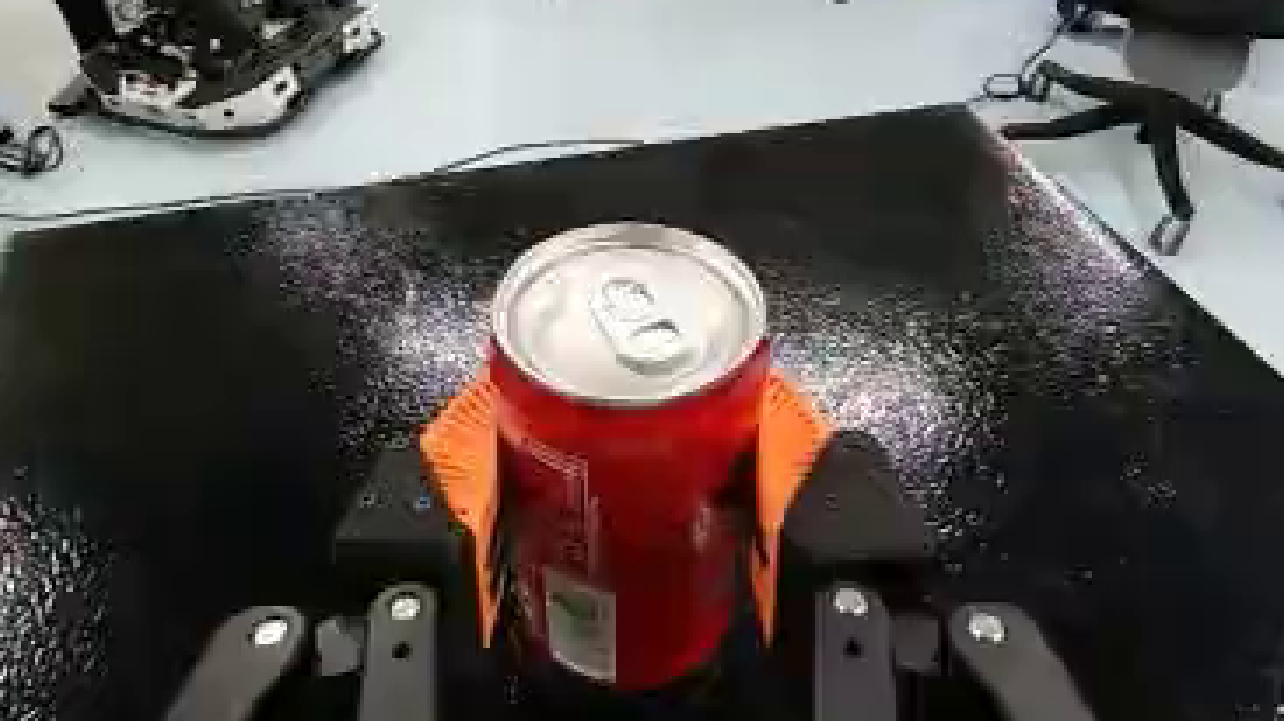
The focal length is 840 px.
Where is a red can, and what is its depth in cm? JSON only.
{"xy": [628, 474], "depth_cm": 15.8}
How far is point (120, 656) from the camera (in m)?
0.216
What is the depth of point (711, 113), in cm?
205.5
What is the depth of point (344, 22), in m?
2.159
